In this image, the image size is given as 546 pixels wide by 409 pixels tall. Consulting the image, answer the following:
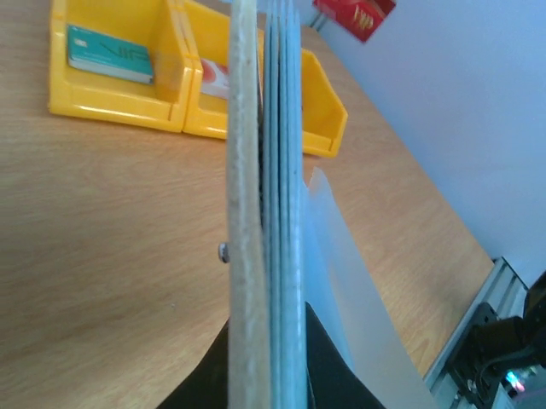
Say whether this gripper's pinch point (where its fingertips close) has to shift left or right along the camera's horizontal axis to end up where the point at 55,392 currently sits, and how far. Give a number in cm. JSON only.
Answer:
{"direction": "left", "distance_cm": 13.6}

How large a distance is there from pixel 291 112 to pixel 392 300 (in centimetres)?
43.0

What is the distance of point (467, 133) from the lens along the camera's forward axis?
69.4 centimetres

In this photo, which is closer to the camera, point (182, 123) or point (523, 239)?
point (182, 123)

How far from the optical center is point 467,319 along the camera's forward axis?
506 millimetres

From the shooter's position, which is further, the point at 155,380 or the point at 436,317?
the point at 436,317

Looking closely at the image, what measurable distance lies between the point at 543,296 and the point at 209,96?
0.49 metres

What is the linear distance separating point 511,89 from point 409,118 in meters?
0.19

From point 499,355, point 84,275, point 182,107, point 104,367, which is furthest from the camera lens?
point 499,355

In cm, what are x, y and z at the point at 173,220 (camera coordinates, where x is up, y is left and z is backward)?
(-1.8, 9.3, -32.3)

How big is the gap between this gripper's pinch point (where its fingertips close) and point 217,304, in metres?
0.22

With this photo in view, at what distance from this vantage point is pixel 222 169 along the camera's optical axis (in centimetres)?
39.7

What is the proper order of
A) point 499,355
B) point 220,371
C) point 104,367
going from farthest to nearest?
1. point 499,355
2. point 104,367
3. point 220,371

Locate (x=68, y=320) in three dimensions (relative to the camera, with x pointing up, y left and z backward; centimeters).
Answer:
(-8.3, 14.2, -23.2)

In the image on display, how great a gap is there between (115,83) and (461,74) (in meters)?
0.66

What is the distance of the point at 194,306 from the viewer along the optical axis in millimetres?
287

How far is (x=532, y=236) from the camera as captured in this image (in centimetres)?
65.9

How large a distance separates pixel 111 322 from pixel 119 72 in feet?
0.90

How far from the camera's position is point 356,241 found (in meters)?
0.46

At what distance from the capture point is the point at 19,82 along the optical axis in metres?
0.31

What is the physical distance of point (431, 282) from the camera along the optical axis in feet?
1.68

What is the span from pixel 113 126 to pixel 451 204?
693 millimetres

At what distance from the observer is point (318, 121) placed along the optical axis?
515 mm

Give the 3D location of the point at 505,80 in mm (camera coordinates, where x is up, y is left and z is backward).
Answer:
(234, -453, -637)

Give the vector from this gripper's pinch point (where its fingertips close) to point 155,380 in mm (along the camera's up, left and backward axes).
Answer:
(-96, 84, -146)

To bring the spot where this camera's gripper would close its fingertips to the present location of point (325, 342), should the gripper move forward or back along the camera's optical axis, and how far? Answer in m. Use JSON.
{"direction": "back", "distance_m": 0.026}

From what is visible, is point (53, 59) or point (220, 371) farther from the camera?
point (53, 59)
